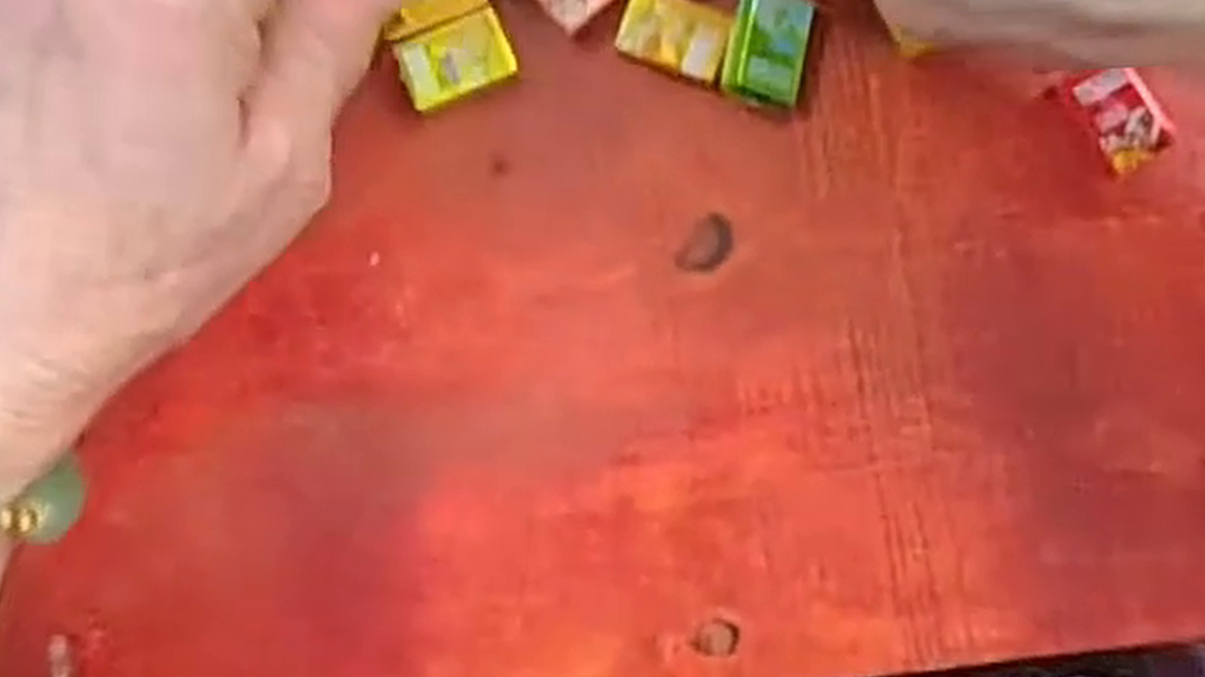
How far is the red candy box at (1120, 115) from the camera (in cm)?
27.3
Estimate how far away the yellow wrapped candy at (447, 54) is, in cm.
28.2
